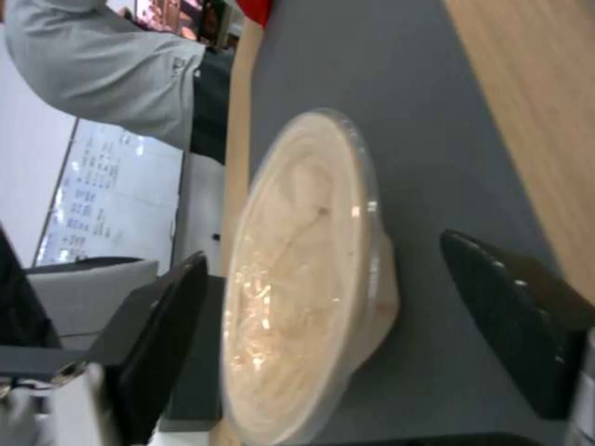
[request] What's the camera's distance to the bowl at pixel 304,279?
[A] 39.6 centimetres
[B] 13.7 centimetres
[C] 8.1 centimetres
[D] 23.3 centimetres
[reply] D
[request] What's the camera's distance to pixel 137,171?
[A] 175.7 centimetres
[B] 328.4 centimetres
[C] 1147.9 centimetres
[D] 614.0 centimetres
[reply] B
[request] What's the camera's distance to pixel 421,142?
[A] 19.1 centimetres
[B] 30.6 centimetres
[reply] A
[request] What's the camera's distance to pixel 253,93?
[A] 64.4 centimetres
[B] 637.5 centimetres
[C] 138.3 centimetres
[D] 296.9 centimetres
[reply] A
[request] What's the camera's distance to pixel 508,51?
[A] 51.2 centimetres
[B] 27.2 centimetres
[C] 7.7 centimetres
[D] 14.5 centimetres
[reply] D
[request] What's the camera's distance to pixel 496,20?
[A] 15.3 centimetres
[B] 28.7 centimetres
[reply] A
